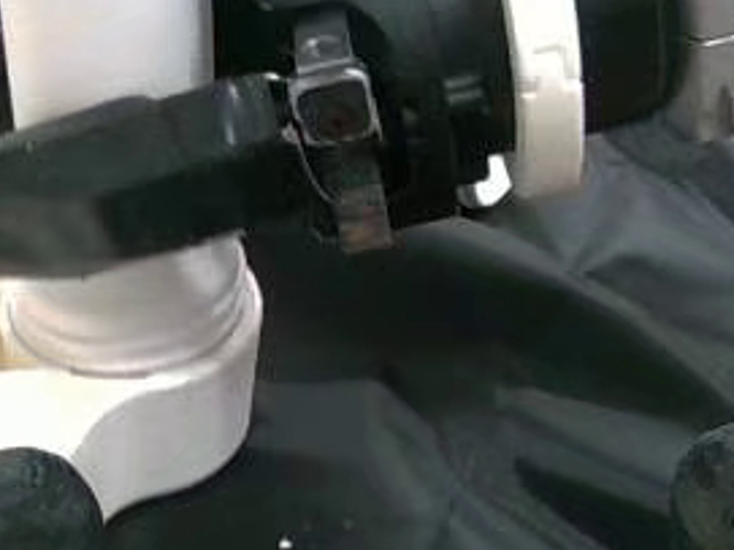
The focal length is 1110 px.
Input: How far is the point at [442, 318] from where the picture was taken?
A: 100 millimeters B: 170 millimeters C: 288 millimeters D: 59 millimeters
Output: C
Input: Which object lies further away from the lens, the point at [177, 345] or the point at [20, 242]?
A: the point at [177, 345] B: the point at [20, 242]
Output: A
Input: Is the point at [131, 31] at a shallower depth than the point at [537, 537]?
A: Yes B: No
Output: A
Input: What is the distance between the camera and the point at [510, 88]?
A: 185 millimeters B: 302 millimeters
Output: A
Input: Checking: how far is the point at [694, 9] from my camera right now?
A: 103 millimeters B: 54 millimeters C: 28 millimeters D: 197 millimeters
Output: D
